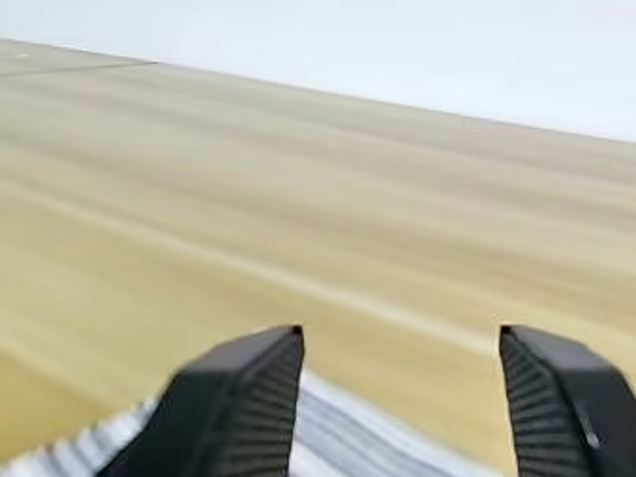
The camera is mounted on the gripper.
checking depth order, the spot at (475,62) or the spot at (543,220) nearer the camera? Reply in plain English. Comparing how far the spot at (475,62) and the spot at (543,220) are from the camera, the nearer is the spot at (543,220).
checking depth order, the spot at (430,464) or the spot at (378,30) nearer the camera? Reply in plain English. Comparing how far the spot at (430,464) and the spot at (378,30) are from the camera, the nearer is the spot at (430,464).
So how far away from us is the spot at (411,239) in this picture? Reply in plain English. Along the camera's viewing axis, the spot at (411,239) is 383 mm out.
